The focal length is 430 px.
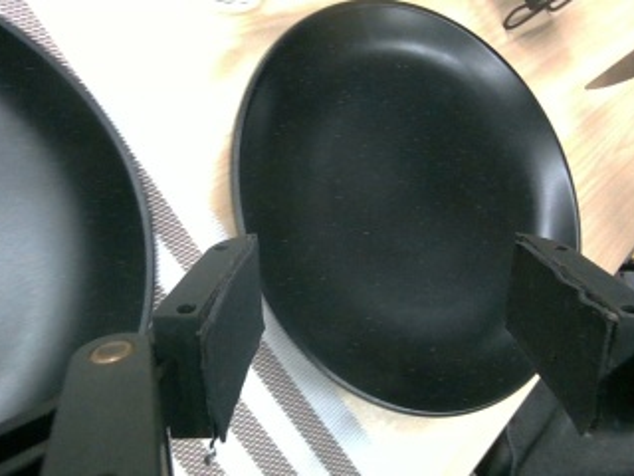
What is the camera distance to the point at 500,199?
25.6 centimetres

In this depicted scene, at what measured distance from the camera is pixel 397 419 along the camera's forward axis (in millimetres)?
220

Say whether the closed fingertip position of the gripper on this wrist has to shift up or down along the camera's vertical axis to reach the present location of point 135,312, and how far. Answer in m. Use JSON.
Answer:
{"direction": "down", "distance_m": 0.019}

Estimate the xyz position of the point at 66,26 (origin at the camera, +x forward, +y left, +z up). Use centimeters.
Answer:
(19.3, 10.9, 9.2)

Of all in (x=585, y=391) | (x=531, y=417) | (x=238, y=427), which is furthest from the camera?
(x=531, y=417)

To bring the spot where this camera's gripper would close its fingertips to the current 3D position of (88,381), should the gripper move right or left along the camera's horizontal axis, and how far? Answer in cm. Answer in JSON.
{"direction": "left", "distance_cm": 4.8}

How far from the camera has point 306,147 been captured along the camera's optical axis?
209mm

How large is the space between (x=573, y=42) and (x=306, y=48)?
27.9 cm

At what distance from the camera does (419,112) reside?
9.62 inches

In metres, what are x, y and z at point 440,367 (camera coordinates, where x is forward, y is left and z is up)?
(0.207, -0.061, -0.064)

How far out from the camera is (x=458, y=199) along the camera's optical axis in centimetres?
24.7

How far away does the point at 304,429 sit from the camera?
0.20 meters

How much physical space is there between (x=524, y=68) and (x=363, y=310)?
24.1cm

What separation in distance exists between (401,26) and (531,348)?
0.20m

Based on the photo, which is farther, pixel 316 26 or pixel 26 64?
pixel 316 26

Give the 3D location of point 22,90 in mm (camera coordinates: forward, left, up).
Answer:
(165, 108, 55)

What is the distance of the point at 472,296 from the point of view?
9.30 inches

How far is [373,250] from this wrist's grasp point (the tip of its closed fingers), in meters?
0.11

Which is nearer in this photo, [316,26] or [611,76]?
[316,26]

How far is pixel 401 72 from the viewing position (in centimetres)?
24.0

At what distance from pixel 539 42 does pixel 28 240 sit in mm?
366

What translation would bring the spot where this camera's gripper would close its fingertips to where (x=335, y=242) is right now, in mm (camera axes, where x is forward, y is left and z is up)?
(95, 7, 5)

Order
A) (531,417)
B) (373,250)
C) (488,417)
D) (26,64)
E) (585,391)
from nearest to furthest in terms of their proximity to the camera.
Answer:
(585,391)
(26,64)
(373,250)
(488,417)
(531,417)

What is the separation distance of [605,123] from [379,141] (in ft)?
0.81

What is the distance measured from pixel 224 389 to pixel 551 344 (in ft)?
0.20

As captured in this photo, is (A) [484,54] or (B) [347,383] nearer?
(B) [347,383]

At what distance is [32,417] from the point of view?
0.06 meters
